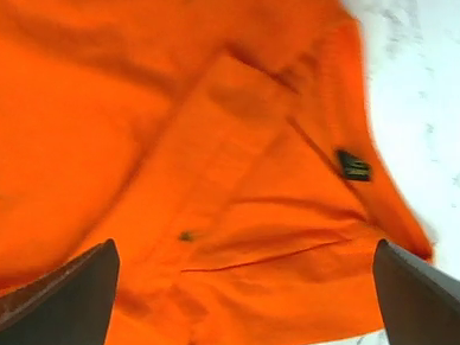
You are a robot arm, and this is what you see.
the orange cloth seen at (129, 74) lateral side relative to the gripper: left
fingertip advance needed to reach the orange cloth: 12.1 cm
